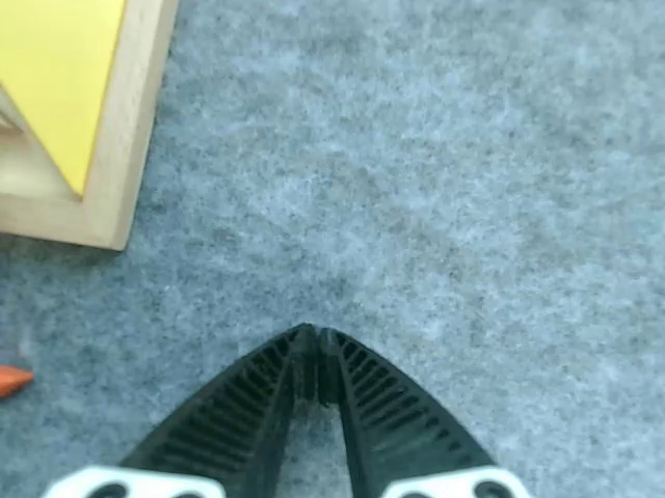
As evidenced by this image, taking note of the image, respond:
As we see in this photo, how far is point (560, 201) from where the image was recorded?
0.124 meters

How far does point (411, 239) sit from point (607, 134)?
59mm

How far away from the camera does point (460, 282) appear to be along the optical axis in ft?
0.399

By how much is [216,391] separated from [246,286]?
33 mm

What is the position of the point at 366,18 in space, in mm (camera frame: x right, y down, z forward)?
(6, -63, 128)

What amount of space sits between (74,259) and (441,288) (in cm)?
9.5

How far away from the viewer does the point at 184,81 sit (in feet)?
0.415

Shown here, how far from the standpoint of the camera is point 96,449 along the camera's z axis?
0.117 meters

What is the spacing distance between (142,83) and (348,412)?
0.093 m

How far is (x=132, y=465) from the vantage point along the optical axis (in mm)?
76

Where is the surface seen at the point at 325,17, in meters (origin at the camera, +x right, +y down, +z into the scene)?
(-0.005, -0.064, 0.128)

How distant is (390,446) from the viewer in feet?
0.270

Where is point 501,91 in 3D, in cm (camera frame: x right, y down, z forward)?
(4.2, -4.2, 12.6)

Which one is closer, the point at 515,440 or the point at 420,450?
the point at 420,450

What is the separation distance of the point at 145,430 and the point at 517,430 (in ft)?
0.306

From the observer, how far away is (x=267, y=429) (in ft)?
0.284

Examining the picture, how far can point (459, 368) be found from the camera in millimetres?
120

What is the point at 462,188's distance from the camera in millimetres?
124

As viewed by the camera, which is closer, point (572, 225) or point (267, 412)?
point (267, 412)

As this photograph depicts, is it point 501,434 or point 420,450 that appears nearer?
point 420,450

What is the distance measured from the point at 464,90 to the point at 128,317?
0.106 meters
